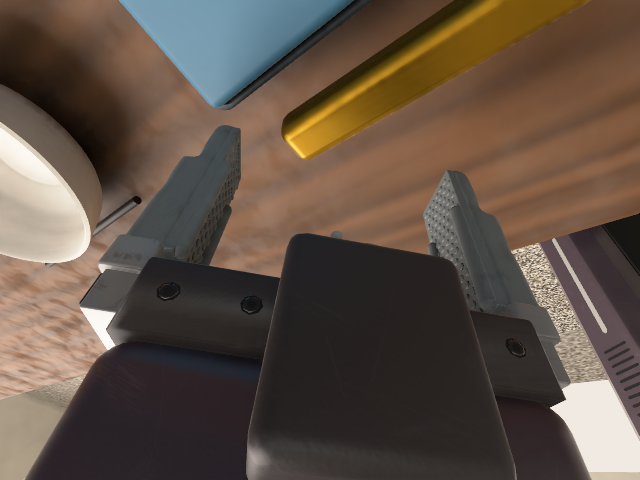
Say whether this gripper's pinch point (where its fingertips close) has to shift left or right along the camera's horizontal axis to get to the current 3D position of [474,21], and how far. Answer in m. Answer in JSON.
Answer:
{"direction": "right", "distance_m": 0.038}

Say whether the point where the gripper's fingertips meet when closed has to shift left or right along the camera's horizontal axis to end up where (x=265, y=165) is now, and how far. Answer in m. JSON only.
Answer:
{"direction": "left", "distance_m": 0.047}

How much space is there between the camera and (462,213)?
126 mm

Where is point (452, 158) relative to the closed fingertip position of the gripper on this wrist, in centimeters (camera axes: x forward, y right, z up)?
(4.5, 7.3, 1.9)

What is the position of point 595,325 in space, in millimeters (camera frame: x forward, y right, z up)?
(513, 442, -137)

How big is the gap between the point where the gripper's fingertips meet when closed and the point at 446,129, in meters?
0.080

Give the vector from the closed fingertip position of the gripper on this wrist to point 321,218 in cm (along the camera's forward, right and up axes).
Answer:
(9.3, -0.8, -1.5)

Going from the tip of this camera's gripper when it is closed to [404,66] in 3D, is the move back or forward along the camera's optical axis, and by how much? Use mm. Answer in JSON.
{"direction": "back", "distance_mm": 47}

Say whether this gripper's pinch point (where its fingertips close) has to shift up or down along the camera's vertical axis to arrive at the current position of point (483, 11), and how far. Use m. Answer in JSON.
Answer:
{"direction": "up", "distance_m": 0.036}

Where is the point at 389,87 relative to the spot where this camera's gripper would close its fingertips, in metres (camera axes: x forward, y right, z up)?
(-0.041, 0.015, 0.022)

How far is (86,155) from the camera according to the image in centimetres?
21.2

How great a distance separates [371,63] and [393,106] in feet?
0.055

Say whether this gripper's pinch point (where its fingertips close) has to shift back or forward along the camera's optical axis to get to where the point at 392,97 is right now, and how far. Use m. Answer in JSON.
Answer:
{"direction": "back", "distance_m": 0.038}

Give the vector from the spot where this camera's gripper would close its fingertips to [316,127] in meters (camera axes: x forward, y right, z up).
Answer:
(-0.028, -0.011, 0.013)

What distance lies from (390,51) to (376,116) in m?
0.022

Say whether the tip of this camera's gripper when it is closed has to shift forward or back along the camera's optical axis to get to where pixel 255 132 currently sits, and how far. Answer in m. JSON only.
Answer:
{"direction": "forward", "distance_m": 0.050}

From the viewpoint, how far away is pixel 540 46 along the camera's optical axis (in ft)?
0.506

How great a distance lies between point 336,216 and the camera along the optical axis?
245 mm

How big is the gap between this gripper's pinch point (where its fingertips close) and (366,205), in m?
0.083

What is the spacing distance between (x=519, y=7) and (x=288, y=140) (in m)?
0.086
